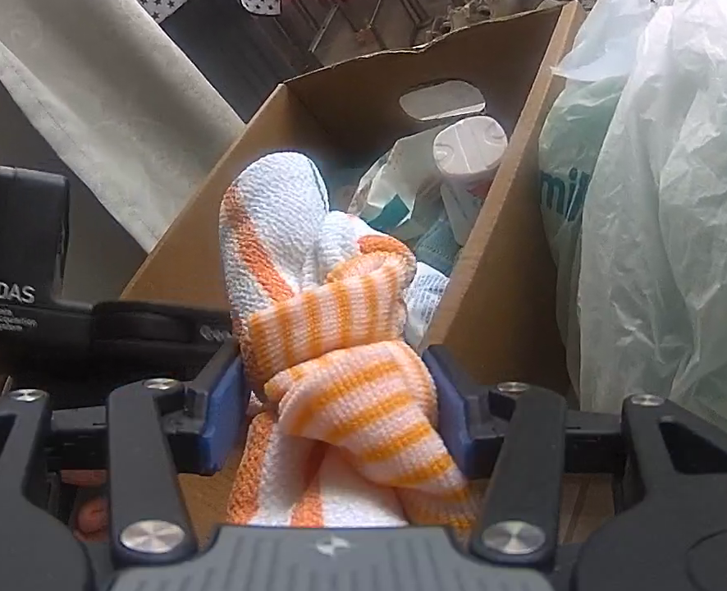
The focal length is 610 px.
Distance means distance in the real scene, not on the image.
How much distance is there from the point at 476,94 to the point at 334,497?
0.387 m

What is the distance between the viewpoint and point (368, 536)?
0.069 metres

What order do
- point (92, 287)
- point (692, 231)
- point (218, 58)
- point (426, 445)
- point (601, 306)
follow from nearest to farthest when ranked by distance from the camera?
1. point (426, 445)
2. point (692, 231)
3. point (601, 306)
4. point (92, 287)
5. point (218, 58)

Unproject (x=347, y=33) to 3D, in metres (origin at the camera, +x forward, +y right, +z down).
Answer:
(1.867, -0.046, -0.844)

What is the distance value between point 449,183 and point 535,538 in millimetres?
346

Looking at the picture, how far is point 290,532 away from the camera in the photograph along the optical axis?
2.71 inches

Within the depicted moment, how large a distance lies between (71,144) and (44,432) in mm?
708

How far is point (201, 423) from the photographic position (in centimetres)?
10.6

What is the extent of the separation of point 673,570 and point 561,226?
0.793 feet

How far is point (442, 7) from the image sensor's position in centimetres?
176.4

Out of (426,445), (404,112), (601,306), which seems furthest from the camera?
(404,112)

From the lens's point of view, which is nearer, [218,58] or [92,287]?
[92,287]

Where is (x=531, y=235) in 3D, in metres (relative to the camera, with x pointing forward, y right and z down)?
(0.296, 0.083, -0.029)

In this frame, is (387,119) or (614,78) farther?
(387,119)

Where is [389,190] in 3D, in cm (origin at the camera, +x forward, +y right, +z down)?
(44.9, 1.9, -7.7)

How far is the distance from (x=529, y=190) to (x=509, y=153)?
0.021m

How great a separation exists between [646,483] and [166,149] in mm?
901

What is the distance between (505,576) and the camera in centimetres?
6.2

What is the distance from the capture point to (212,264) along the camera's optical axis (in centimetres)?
52.8

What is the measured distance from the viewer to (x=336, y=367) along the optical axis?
121mm

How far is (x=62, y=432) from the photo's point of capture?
0.092 m

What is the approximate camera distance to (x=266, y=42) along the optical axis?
4.328ft

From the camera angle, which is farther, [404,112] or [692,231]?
[404,112]
